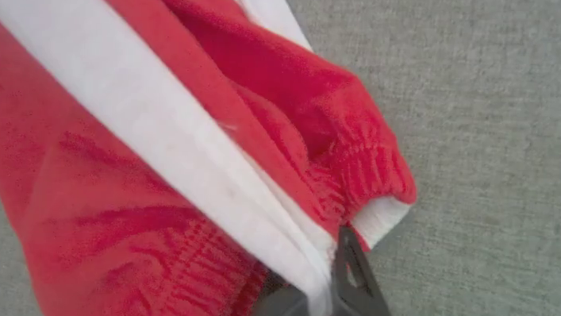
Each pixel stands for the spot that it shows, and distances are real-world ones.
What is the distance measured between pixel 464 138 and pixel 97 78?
0.09 m

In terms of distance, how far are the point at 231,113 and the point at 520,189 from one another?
7.6 centimetres

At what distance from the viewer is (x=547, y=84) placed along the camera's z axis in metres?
0.10

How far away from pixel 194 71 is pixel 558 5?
0.314ft

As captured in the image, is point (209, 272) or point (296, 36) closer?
point (209, 272)

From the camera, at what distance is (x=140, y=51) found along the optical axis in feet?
0.31

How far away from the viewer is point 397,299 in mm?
106

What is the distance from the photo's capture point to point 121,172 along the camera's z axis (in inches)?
4.28

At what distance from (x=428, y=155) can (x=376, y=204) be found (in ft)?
0.07

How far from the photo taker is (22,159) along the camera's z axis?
0.13 metres

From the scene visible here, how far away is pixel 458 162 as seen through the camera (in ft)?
0.34

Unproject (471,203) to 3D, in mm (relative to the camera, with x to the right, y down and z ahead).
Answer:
(51, 12, 101)

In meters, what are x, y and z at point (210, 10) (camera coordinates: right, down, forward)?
(-0.020, -0.041, 0.117)

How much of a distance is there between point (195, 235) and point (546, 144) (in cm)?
9.2

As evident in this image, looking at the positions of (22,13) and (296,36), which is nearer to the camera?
(22,13)

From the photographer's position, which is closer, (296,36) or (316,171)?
(316,171)

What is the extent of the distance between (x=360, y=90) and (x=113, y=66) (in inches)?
2.39

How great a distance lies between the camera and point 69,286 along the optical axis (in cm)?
10.6

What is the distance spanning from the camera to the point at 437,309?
101 millimetres

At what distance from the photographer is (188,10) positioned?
118 millimetres

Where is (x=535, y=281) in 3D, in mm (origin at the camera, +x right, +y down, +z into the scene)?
(64, 31, 92)
